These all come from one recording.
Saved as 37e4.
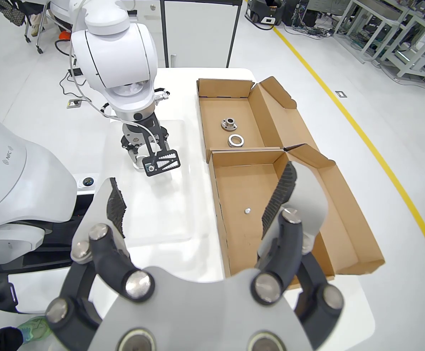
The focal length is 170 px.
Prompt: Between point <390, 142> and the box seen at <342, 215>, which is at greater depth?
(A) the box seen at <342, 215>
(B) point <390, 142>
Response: B

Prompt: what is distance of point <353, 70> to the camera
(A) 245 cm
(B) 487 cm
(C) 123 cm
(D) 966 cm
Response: A

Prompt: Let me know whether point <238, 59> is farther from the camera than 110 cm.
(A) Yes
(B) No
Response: A

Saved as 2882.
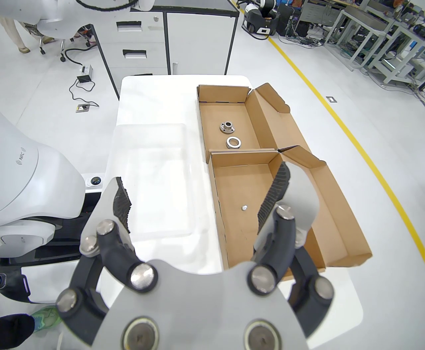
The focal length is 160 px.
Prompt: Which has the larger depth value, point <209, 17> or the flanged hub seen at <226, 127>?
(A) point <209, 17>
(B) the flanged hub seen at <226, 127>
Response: A

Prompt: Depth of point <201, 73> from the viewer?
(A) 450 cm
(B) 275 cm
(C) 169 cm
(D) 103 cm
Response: D

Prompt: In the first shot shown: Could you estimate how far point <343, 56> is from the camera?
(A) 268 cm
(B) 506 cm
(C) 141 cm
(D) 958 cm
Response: A

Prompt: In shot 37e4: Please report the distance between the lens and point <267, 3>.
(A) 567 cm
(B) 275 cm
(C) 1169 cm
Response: B

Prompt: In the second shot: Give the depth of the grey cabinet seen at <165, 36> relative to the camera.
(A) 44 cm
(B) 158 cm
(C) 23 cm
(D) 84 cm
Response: D

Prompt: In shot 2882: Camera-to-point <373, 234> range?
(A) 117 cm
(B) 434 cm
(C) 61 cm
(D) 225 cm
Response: A

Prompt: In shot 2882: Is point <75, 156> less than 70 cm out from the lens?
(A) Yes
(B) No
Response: B

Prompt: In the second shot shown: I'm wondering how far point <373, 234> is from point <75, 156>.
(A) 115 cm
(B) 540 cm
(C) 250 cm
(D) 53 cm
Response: C

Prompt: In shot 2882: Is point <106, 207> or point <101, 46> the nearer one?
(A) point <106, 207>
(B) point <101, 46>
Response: A

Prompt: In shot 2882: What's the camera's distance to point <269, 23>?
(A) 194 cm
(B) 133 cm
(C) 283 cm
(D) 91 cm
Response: C

